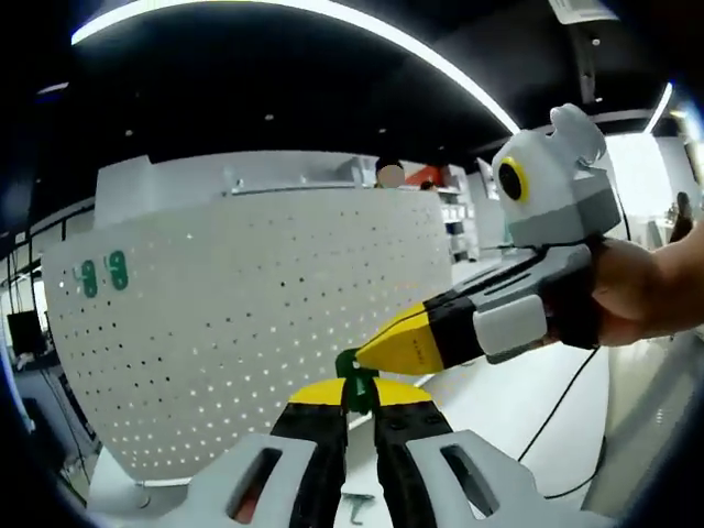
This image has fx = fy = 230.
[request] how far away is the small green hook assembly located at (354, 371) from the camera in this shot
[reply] 0.117 metres
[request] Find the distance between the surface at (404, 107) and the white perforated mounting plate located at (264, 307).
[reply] 3.145 metres
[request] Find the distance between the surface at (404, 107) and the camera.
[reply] 2.441 metres
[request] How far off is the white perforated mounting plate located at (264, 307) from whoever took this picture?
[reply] 0.262 metres
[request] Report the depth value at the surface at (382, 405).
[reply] 0.076 metres
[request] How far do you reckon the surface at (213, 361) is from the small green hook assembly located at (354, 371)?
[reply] 0.204 metres
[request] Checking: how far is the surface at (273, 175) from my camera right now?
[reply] 2.596 metres
